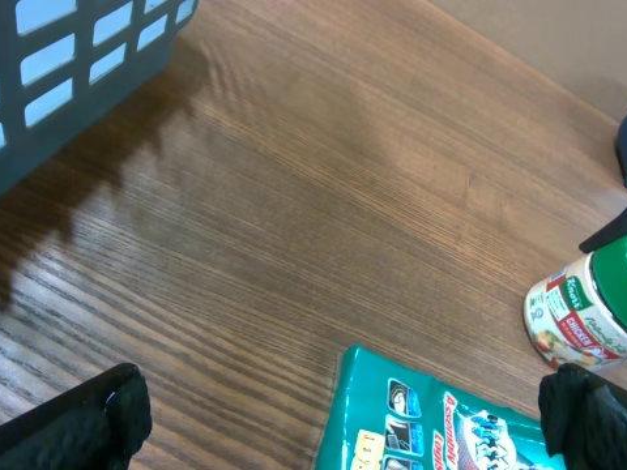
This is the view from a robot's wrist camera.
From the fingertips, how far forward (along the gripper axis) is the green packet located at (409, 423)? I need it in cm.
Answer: about 6.6cm
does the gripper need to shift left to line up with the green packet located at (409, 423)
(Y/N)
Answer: N
